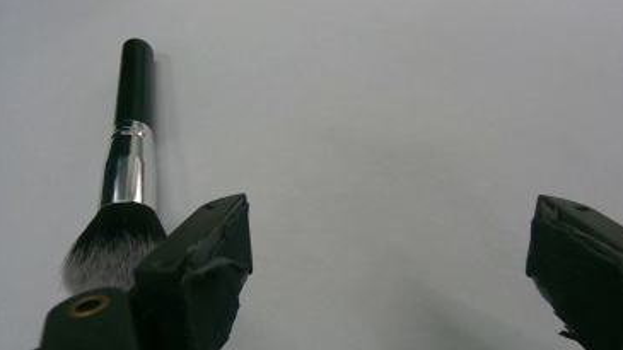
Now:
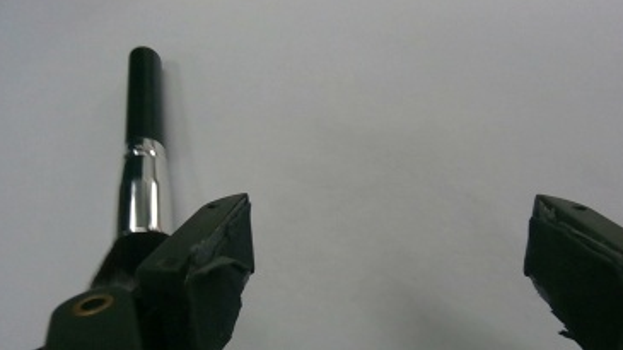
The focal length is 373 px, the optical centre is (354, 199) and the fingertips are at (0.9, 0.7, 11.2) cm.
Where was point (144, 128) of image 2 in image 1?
[133, 112]
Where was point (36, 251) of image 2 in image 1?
[25, 227]
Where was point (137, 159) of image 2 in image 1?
[124, 138]
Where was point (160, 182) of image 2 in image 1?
[146, 160]
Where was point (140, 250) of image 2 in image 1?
[121, 219]
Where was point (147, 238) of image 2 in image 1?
[129, 209]
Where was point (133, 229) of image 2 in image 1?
[116, 201]
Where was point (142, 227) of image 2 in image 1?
[125, 200]
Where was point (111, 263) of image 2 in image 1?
[92, 231]
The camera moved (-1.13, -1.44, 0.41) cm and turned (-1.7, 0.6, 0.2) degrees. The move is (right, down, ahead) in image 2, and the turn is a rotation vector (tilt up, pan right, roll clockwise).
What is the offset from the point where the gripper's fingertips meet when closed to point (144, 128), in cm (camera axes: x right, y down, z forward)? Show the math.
Same point in image 1: (133, 112)
Lens distortion: small
Corrected for the turn = (133, 112) rotated by (1.7, -0.6, -0.2) degrees = (126, 100)
Disparity in y = 100 - 128 = -28 px
Pixels from centre = 100 - 199 = -99 px
Depth = (focal length * move down - pixels from centre * move ahead) / disparity = (373 * (-1.44) - (-99) * 0.41) / (-28) = (-537.12 - (-40.59)) / (-28) = -496.53 / (-28) = 17.7 cm
Right of the camera = (x - centre x) * depth / focal length = (144 - 354) * 17.7 / 373 = -10.0 cm
Down from the camera = (y - centre y) * depth / focal length = (128 - 199) * 17.7 / 373 = -3.4 cm
Offset = (right, down, depth) - fingertips = (-10.0, -3.4, 17.7) - (0.9, 0.7, 11.2) = (-10.9, -4.1, 6.5) cm
Between the fingers? no
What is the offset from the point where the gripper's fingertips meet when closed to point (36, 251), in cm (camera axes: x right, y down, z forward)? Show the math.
Same point in image 1: (25, 227)
Lens distortion: small
Corrected for the turn = (25, 227) rotated by (1.7, -0.6, -0.2) degrees = (19, 217)
Disparity in y = 217 - 251 = -34 px
Pixels from centre = 217 - 199 = 18 px
Depth = (focal length * move down - pixels from centre * move ahead) / disparity = (373 * (-1.44) - 18 * 0.41) / (-34) = (-537.12 - 7.38) / (-34) = -544.5 / (-34) = 16.0 cm
Right of the camera: about -13.8 cm
Down from the camera: about 2.3 cm
Offset = (right, down, depth) - fingertips = (-13.8, 2.3, 16.0) - (0.9, 0.7, 11.2) = (-14.7, 1.6, 4.8) cm
Between the fingers? no
